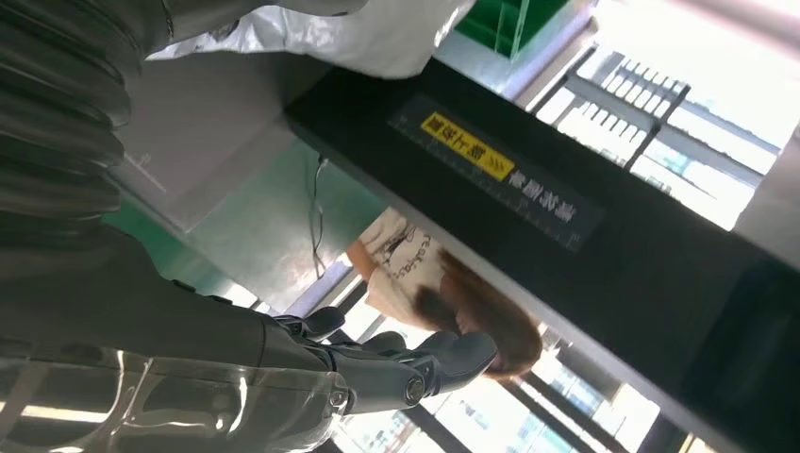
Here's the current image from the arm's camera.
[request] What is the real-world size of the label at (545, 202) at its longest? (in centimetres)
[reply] 18.1 cm, roughly.
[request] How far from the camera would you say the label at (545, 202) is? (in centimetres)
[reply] I'd estimate 30.3 cm.
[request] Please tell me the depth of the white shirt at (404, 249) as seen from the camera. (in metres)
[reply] Around 1.157 m.
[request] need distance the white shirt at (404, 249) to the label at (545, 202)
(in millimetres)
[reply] Best guess: 862 mm.
